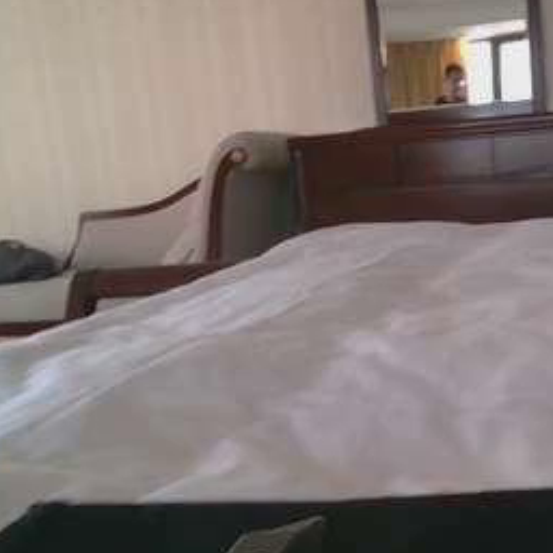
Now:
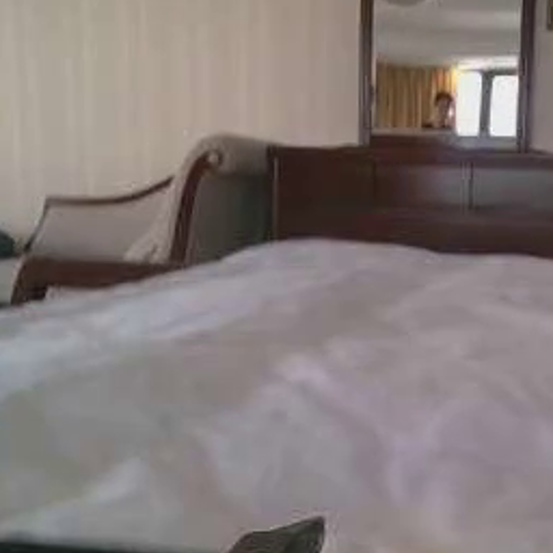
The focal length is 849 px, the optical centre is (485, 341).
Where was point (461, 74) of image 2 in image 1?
[469, 44]
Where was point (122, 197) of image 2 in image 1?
[152, 205]
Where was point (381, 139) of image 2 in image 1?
[398, 118]
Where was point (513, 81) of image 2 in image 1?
[522, 44]
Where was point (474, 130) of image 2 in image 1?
[488, 99]
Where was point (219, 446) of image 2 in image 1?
[302, 419]
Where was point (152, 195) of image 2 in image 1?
[181, 199]
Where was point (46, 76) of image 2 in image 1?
[65, 95]
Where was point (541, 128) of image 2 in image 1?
out of view
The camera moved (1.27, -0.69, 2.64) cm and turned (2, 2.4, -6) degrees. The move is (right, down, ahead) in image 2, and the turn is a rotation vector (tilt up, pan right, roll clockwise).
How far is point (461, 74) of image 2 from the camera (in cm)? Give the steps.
Match in image 1: (469, 44)
Lens distortion: small
Corrected for the turn = (469, 44) rotated by (-2, -2.4, 6) degrees = (463, 75)
Disparity in x = 463 − 461 = 2 px, too small to triangulate
Estimated depth ≈ 340.0 cm
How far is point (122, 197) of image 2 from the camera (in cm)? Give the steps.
Match in image 1: (152, 205)
Lens distortion: small
Corrected for the turn = (152, 205) rotated by (-2, -2.4, 6) degrees = (127, 197)
Disparity in x = 127 − 122 = 5 px, too small to triangulate
Estimated depth ≈ 363.2 cm
